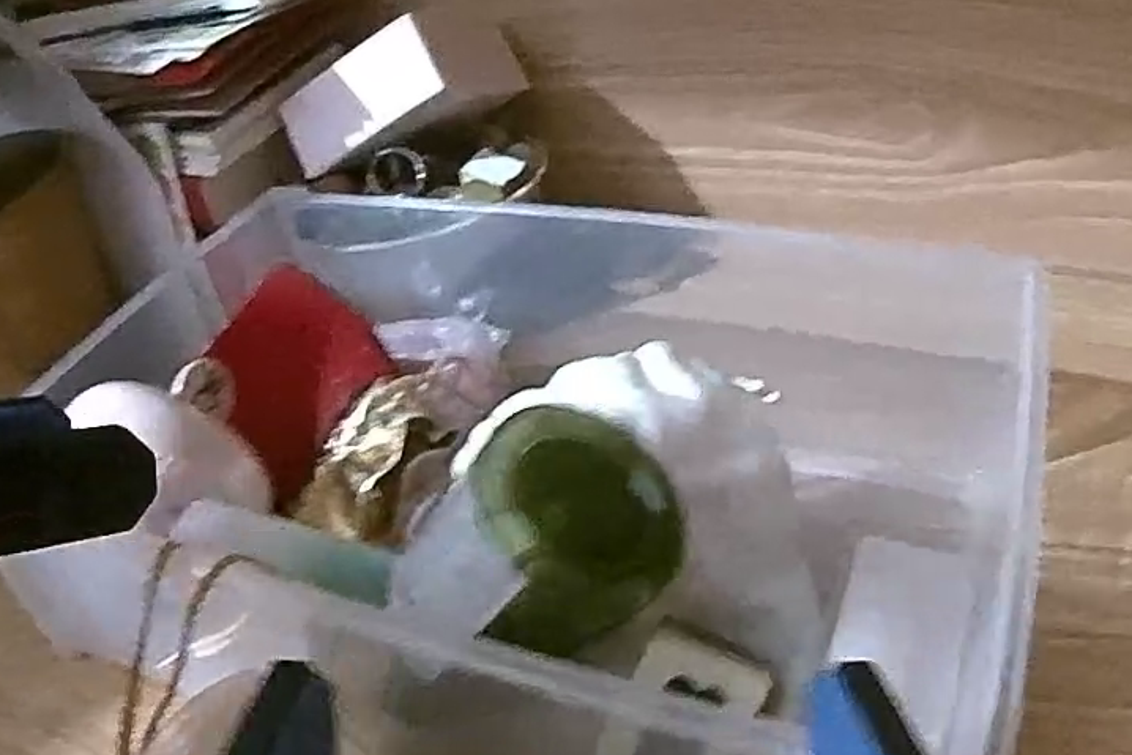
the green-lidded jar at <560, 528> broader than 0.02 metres yes
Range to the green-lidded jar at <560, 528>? Approximately 0.160 metres.
